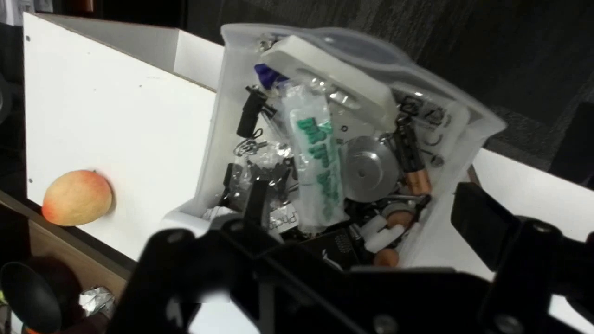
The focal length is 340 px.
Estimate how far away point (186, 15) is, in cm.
123.1
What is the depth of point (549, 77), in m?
0.92
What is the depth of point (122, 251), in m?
0.52
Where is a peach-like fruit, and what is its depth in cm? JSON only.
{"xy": [78, 198], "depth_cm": 43.4}
